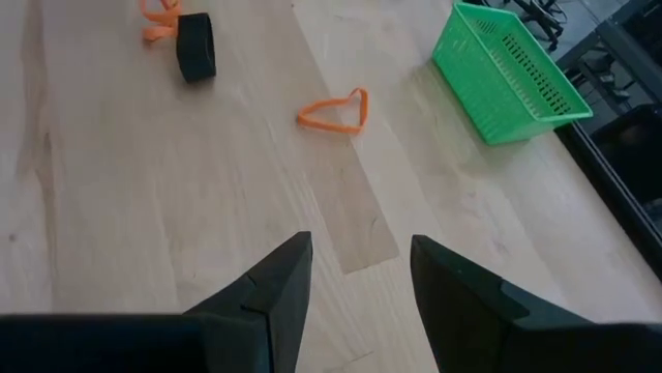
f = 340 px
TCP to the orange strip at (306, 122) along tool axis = 16 cm
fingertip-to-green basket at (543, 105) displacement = right by 22 cm, up by 1 cm, forward by 29 cm
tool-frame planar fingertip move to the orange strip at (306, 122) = left by 3 cm, up by 1 cm
